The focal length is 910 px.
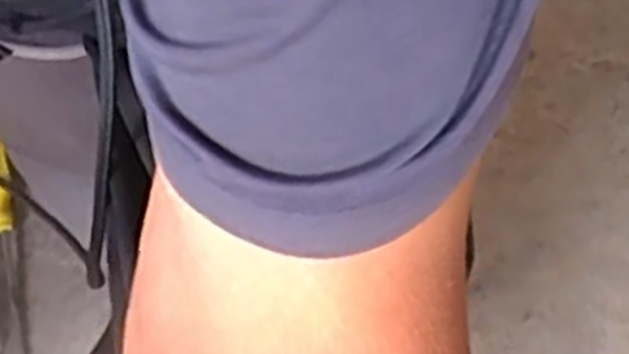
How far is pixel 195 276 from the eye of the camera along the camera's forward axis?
19.7 centimetres

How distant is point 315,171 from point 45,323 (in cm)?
67.4

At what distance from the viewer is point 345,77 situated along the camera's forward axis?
0.512 ft

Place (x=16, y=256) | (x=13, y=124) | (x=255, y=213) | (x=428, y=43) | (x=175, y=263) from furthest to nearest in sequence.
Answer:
(x=16, y=256)
(x=13, y=124)
(x=175, y=263)
(x=255, y=213)
(x=428, y=43)

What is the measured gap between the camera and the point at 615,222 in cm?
79.1

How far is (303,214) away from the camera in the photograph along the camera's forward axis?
0.17m

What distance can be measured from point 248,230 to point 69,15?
0.895ft

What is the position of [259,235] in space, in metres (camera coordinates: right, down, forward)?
(-0.010, 0.011, 0.179)

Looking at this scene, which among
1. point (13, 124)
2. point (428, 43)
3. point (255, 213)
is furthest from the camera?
point (13, 124)

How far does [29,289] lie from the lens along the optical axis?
0.81 meters

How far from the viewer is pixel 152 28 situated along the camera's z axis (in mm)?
171

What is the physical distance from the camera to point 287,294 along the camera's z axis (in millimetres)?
187

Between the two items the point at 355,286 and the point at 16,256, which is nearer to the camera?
the point at 355,286

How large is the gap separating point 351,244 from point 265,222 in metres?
0.02

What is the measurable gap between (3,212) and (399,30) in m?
0.73

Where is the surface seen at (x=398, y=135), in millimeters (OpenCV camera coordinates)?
(15, -7, 162)

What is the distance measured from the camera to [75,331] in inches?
30.53

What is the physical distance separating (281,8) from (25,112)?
0.47m

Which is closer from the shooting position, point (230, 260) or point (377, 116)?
point (377, 116)

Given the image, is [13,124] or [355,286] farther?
[13,124]

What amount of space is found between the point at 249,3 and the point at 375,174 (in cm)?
3.8

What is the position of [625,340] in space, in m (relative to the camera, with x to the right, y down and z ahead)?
(0.258, 0.136, 0.746)

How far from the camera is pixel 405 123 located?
0.16 meters
